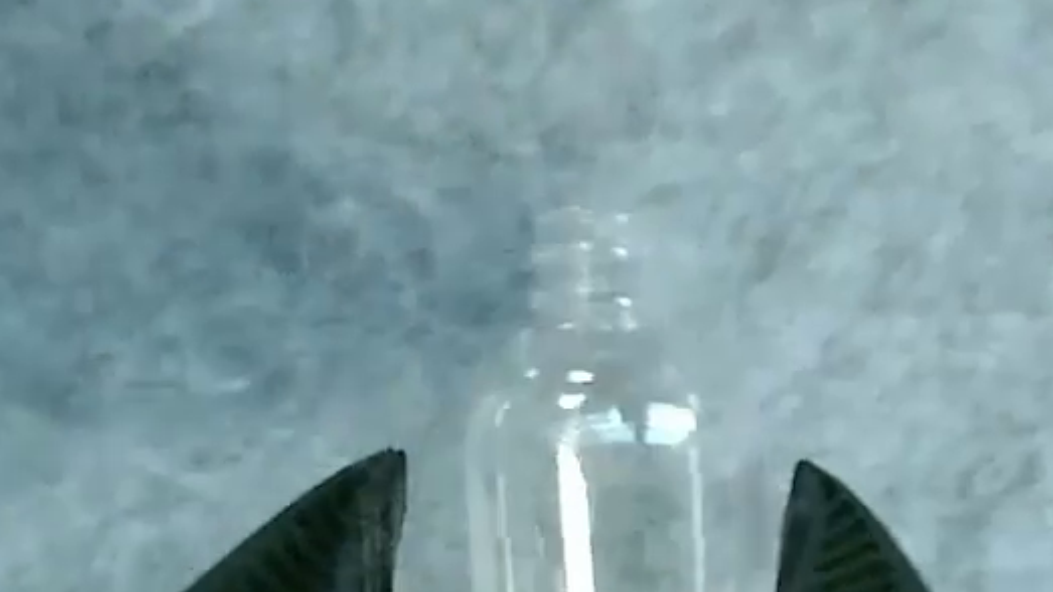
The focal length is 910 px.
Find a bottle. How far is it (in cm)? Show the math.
Position in the image: (615, 562)
Edges: (468, 501), (766, 501)
Apparent size = 766 - 468 = 298 px
Physical size: about 5.0 cm
Distance from the camera = focal length * physical size / apparent size = 910 * 5.0 / 298 = 15.3 cm
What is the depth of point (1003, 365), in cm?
15.4
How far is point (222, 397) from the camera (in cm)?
13.8
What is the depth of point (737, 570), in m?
0.155
